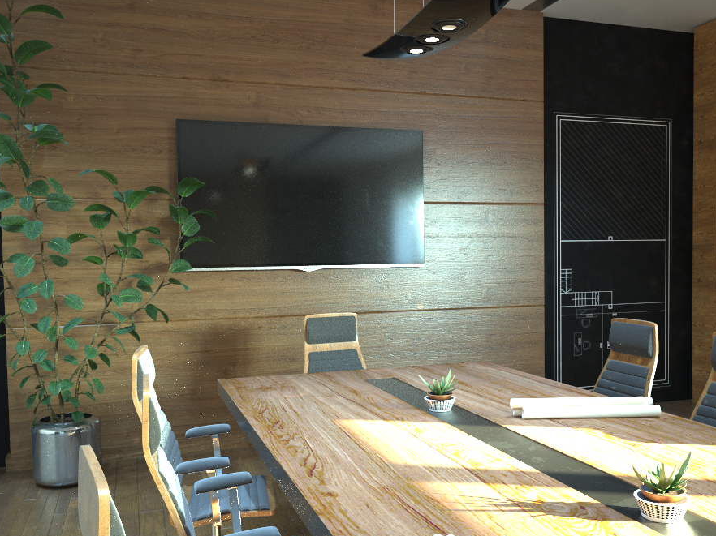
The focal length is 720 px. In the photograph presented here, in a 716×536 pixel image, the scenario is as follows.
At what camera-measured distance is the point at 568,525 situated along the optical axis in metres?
1.88

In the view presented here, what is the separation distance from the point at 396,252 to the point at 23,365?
2.99 m

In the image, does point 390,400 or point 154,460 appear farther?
point 390,400

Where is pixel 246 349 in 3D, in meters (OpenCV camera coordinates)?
(-0.89, 0.65, 5.79)

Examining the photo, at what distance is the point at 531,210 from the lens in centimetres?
655

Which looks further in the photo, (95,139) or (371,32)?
(371,32)

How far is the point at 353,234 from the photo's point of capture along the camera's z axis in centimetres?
597

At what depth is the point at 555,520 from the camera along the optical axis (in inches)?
75.3

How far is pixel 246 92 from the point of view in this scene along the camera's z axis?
5.77 meters

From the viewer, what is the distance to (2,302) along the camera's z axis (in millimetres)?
5349

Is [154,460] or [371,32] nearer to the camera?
[154,460]

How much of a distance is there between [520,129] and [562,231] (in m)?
1.06

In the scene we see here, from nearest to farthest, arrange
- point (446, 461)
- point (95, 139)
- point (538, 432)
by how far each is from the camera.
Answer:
point (446, 461) → point (538, 432) → point (95, 139)

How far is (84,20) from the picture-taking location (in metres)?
5.41

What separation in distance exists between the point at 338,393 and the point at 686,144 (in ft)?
17.0

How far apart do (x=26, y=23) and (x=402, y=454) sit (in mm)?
4428

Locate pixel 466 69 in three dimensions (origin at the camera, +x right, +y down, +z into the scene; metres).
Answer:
(0.95, -1.74, 6.34)

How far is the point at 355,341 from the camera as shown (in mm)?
5125

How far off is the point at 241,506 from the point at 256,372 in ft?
8.79

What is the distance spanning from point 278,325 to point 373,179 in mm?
1443

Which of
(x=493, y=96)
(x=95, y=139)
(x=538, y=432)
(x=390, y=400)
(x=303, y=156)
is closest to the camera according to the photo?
(x=538, y=432)

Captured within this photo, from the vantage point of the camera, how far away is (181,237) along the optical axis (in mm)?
5356

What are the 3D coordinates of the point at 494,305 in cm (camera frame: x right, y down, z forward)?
(124, 34, 645)
